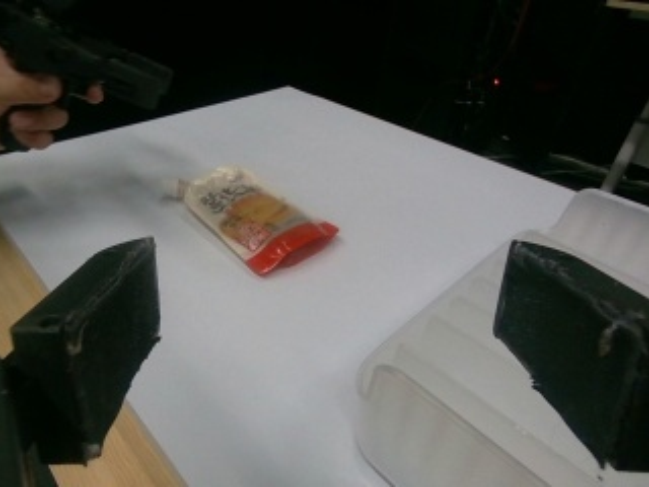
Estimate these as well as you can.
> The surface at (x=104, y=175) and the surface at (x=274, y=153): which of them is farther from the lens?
the surface at (x=274, y=153)
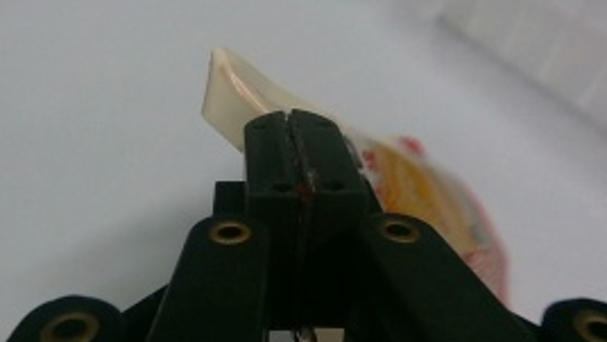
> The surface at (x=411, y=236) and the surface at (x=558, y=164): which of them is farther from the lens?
the surface at (x=558, y=164)
